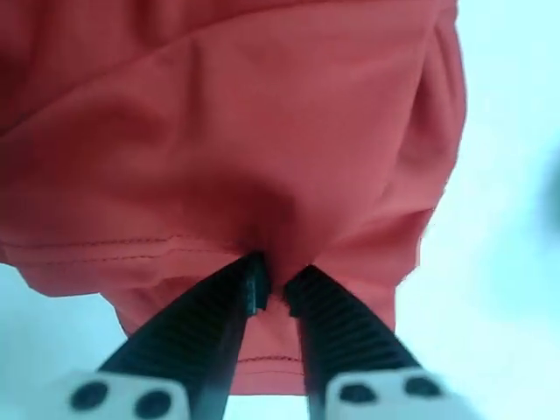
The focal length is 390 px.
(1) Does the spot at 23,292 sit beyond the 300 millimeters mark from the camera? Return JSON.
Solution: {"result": false}
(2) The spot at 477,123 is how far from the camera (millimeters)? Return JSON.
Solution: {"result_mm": 118}
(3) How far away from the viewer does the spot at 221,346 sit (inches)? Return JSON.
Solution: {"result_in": 3.7}
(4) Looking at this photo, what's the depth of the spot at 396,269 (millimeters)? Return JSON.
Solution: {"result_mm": 133}
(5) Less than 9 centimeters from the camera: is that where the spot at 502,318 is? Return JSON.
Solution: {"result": false}
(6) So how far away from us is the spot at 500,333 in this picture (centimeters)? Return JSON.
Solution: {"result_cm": 14.9}
